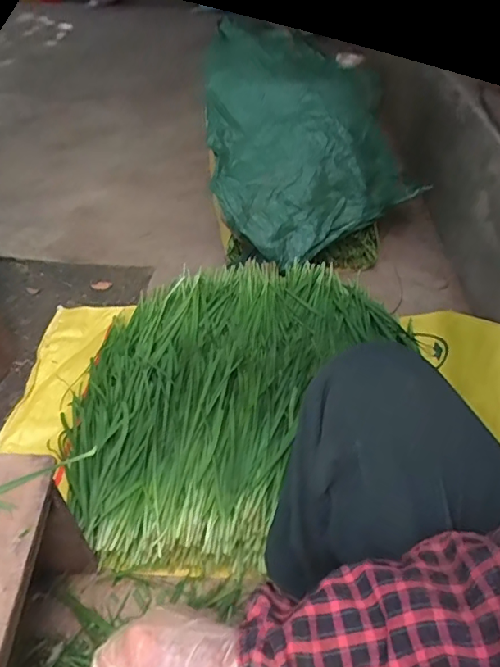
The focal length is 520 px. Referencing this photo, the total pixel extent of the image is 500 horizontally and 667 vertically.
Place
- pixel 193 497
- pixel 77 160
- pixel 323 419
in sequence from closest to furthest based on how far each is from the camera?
pixel 323 419 → pixel 193 497 → pixel 77 160

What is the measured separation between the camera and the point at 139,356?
3.185 feet

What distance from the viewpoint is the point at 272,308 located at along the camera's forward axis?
996mm

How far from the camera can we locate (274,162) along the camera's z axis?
42.47 inches

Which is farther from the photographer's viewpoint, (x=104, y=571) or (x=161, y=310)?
(x=161, y=310)

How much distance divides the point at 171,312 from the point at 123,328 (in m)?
0.14

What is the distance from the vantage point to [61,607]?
0.73m

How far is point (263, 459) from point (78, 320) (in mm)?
593

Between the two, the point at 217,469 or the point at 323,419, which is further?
the point at 217,469

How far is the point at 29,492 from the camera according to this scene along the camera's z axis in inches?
22.34

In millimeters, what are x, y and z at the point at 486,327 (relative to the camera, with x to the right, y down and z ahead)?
(460, -12, 1016)

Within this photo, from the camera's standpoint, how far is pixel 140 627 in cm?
35.1

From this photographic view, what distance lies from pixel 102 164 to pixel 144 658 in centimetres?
147.0

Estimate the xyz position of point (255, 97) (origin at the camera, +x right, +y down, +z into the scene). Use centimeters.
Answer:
(1.1, -49.9, 110.5)

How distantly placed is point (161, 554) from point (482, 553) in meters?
0.53

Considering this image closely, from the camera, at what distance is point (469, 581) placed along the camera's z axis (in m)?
0.33

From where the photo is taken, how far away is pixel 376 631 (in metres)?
0.33

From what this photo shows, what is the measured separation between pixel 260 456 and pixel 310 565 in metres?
0.31

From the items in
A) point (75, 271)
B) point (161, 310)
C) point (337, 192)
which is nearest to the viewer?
point (161, 310)

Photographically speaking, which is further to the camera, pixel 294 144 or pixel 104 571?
pixel 294 144

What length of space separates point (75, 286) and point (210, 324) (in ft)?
1.47

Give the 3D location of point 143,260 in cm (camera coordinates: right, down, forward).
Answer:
(-26.4, -18.1, 128.8)

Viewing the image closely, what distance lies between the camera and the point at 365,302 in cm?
102.4
